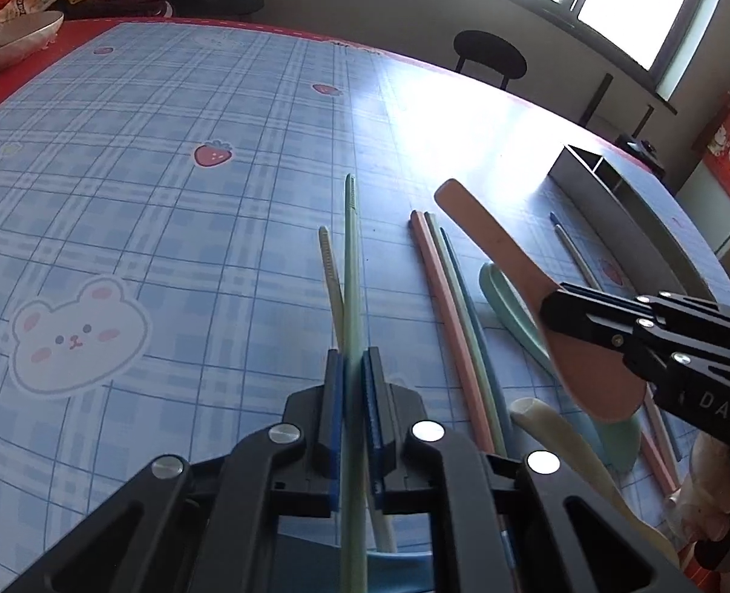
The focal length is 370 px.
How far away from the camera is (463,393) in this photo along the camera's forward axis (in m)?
0.160

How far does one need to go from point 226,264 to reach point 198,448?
0.279 feet

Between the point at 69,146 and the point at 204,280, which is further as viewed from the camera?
the point at 69,146

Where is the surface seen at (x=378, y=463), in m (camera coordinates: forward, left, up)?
(0.078, -0.003, -0.037)

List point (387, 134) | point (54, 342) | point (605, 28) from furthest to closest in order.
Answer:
point (605, 28)
point (387, 134)
point (54, 342)

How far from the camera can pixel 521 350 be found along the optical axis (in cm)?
18.6

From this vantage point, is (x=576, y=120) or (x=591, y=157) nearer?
(x=591, y=157)

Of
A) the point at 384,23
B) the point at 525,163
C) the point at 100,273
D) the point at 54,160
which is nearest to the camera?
the point at 100,273

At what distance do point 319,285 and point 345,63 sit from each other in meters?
0.344

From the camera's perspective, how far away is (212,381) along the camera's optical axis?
130 mm

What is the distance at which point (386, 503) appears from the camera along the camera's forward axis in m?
0.071

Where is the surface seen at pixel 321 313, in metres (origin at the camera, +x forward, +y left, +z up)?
(0.164, 0.019, -0.007)

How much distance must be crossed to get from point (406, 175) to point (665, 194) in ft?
2.212

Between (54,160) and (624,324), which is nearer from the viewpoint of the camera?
(624,324)

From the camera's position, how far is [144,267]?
148 millimetres

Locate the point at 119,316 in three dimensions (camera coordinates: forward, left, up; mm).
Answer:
(130, 101, -10)

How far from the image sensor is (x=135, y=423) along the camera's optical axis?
109mm

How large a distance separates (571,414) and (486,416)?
61 millimetres

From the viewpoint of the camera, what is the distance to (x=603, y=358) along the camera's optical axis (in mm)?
140

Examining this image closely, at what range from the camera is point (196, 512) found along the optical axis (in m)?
0.063

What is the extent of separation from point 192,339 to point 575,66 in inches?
63.24

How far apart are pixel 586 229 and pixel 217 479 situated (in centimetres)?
35.2

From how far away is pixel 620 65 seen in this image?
106.7cm
